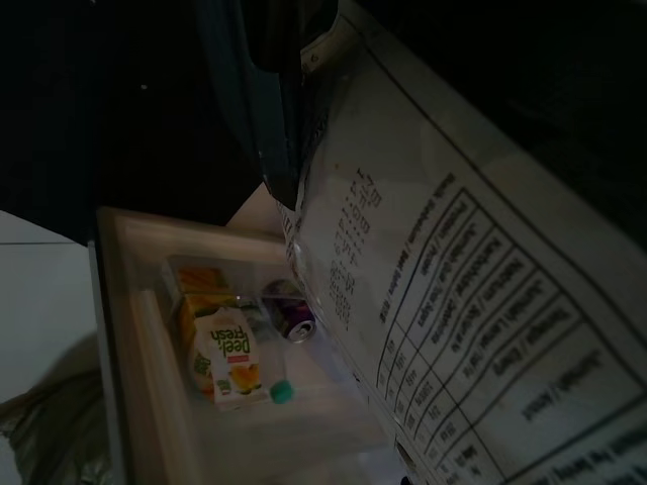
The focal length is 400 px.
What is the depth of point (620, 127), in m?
0.07
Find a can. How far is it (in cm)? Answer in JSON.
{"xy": [293, 318], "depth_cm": 65.5}
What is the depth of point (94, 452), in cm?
81.9
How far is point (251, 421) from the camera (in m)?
0.49
